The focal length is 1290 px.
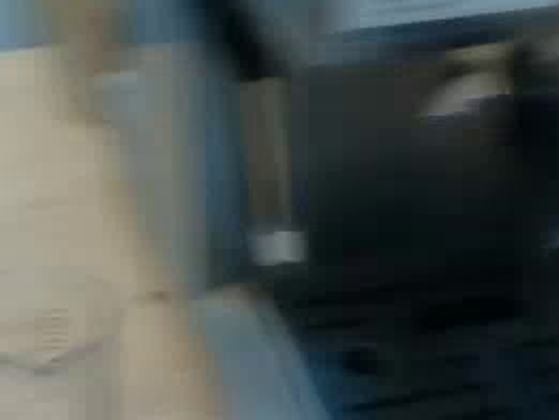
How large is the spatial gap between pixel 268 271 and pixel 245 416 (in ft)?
0.235

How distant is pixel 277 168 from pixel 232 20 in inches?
2.54

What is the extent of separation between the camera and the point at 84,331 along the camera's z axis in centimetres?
45.7

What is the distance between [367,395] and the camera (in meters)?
0.492

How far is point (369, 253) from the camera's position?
1.794 ft

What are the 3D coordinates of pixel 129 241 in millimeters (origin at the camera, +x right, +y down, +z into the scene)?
(-74, 16, 651)

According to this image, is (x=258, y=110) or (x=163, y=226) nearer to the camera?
(x=258, y=110)

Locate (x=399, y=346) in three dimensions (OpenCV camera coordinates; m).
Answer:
(0.048, 0.054, 0.515)

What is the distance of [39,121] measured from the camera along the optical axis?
0.732 metres

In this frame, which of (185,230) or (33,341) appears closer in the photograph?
(33,341)

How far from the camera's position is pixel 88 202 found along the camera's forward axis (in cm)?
67.6

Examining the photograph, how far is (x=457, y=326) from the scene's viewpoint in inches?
20.75

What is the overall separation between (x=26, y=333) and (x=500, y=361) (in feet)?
0.599

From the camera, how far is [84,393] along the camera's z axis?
442mm

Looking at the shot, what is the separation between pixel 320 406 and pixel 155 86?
14.7 centimetres

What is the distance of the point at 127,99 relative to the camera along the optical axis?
599mm

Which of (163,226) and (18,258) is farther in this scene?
(18,258)
